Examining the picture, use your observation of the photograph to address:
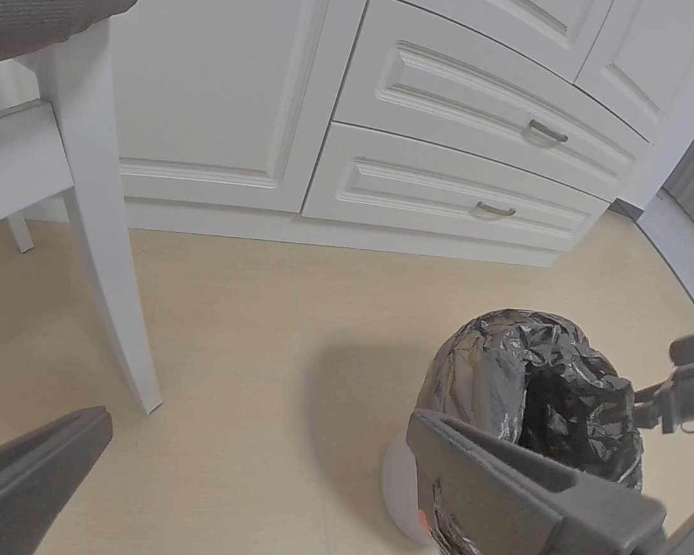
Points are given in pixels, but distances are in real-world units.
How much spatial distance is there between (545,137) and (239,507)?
0.751 m

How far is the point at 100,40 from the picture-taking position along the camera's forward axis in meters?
0.077

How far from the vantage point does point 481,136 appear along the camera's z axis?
52.8 cm

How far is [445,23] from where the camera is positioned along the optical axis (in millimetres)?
367

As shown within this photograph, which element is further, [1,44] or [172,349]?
[172,349]

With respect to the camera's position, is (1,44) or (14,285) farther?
(14,285)

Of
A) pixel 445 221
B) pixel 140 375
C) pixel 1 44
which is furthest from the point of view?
pixel 445 221

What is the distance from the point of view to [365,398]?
0.487m

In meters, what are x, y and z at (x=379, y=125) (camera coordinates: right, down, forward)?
(0.056, -0.224, 0.471)

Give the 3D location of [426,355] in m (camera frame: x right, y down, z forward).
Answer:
(0.142, 0.136, 0.584)

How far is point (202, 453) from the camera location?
1.144 ft

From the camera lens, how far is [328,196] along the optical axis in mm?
553

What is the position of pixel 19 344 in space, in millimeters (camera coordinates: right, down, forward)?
(-445, 106, 307)

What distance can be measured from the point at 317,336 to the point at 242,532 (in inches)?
11.81

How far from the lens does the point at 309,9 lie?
1.041 ft

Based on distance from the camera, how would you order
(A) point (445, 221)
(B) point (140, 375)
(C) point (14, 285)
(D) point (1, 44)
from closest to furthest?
(D) point (1, 44) → (B) point (140, 375) → (C) point (14, 285) → (A) point (445, 221)

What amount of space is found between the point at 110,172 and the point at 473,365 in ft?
1.010

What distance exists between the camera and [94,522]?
0.797 feet

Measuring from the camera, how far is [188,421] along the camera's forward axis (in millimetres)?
365

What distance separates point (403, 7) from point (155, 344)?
562 millimetres

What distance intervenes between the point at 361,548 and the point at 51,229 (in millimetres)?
707

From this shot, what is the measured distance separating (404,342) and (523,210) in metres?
0.404
